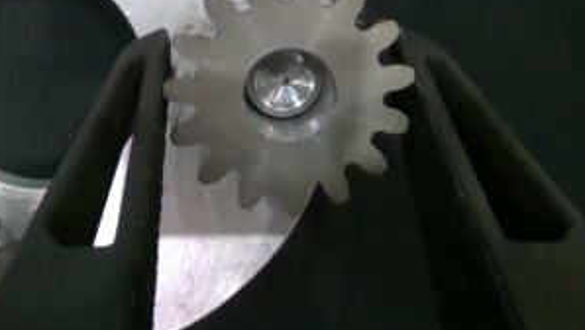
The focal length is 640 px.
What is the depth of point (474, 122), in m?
0.097
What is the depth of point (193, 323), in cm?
15.4
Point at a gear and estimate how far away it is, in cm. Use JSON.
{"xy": [285, 89], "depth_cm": 10.9}
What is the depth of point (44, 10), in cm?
14.9
